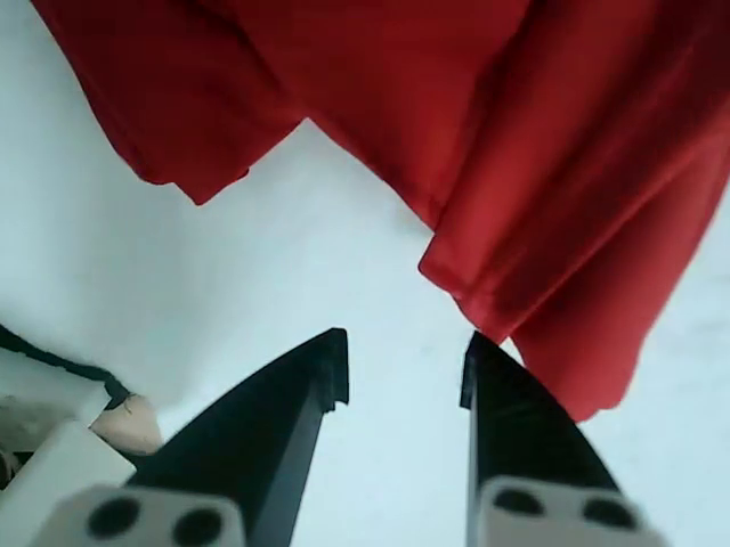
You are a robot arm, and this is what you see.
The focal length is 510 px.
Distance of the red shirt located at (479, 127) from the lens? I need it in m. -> About 0.139 meters
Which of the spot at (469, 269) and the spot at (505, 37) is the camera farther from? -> The spot at (469, 269)
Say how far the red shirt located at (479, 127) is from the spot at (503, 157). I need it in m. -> About 0.011 meters
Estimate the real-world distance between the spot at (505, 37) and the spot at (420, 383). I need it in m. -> About 0.116 meters
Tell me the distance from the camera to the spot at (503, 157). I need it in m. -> About 0.140 meters
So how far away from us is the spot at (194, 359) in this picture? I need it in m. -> About 0.192 meters
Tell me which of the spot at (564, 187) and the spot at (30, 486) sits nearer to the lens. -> The spot at (564, 187)
